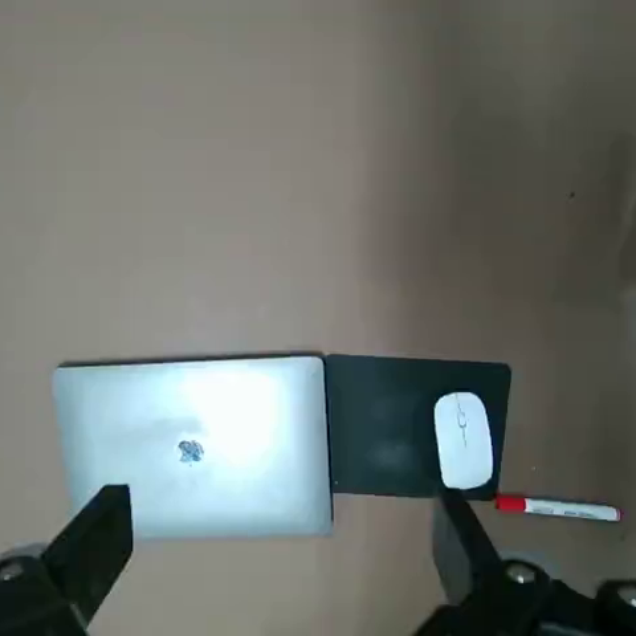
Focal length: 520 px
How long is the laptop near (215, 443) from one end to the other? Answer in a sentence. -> I'd say 30.4 cm.
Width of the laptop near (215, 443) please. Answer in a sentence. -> I'd say 20.8 cm.
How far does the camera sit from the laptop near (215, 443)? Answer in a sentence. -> I'd say 57.8 cm.
